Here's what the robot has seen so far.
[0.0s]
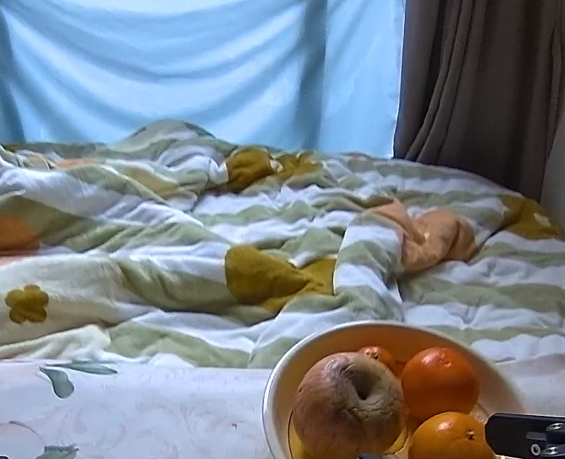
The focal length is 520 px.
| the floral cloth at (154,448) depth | 1 ft. |
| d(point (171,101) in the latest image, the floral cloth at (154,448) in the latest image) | 4 ft. |
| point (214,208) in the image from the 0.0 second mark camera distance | 3 ft. |
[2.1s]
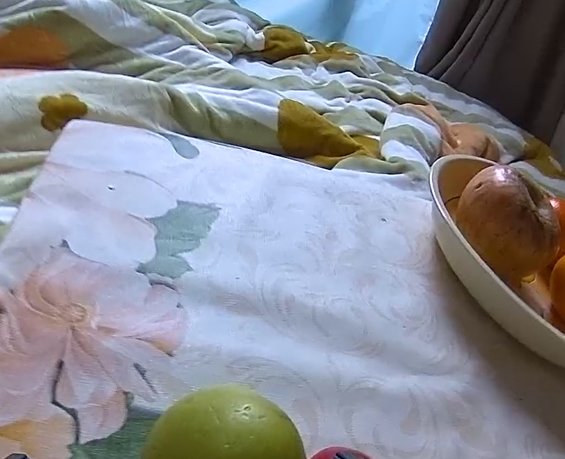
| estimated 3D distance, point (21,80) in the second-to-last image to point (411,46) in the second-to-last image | 4 ft. |
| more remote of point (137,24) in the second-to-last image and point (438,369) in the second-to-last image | Point (137,24) in the second-to-last image. |
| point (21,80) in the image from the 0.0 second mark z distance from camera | 4 ft. |
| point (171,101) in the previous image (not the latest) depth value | 5 ft. |
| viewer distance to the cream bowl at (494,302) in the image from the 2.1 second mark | 1 ft. |
